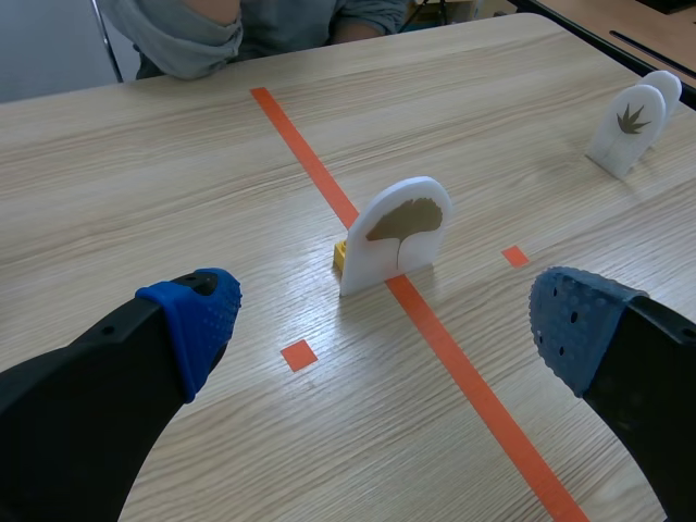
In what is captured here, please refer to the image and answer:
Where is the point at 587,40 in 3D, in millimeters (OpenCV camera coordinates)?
(393, -383, 705)

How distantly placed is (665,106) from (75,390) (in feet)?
1.72

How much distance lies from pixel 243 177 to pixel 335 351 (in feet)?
0.66

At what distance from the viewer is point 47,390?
6.2 centimetres

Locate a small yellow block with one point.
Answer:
(342, 257)

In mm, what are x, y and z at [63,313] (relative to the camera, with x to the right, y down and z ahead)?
(-211, 32, 310)

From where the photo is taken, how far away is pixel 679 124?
55.6 centimetres

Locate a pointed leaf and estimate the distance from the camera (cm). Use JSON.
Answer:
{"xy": [629, 122], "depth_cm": 44.2}

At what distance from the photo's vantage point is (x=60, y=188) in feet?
1.24

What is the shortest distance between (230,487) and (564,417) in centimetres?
23.2

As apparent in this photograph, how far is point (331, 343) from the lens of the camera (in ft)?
1.04

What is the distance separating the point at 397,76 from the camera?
551mm

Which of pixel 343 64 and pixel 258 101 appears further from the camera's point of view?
pixel 343 64

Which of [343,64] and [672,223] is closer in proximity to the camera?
[672,223]

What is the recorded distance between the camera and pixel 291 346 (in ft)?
1.03

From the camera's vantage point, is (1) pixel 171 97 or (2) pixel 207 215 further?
(1) pixel 171 97

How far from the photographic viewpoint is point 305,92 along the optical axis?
1.663ft

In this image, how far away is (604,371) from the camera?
0.305 feet

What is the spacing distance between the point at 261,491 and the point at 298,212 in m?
0.23
